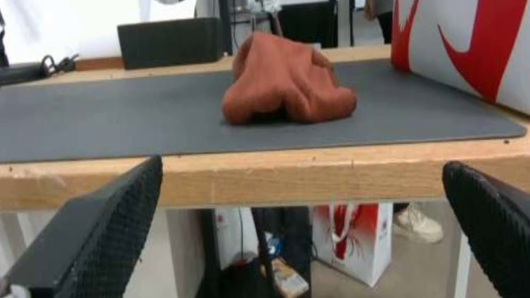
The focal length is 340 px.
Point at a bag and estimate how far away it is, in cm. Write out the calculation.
Pixel: (352, 232)
Edges: (314, 244), (391, 244)
Span in pixels = 391 - 314 = 77 px
Actual span: about 32.6 cm
Depth = focal length * actual span / span in pixels = 340 * 32.6 / 77 = 143.9 cm
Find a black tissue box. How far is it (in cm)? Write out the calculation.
Pixel: (185, 41)
Edges: (121, 47), (222, 38)
Span in pixels = sqrt((222 - 121)^2 + (47 - 38)^2) = 101 px
Actual span: about 24.6 cm
Depth = focal length * actual span / span in pixels = 340 * 24.6 / 101 = 82.8 cm
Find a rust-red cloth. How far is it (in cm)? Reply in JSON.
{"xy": [282, 74], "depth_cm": 33.0}
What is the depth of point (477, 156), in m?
0.24
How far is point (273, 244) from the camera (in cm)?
151.2
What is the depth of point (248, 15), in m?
2.03
